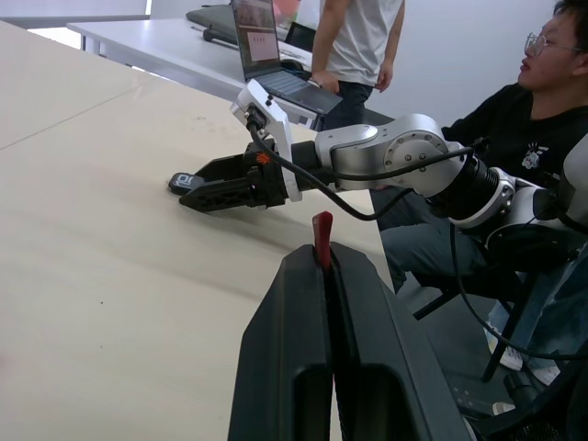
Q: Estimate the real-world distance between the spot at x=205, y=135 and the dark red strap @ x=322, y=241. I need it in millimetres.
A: ~457 millimetres
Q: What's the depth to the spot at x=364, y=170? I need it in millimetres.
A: ~328 millimetres
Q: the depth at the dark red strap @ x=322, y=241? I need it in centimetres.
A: ~8.4 centimetres
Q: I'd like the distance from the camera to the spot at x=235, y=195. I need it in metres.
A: ~0.339 metres
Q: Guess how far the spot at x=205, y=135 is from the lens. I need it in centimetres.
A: ~50.8 centimetres
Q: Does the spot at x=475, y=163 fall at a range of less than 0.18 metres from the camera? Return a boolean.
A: false
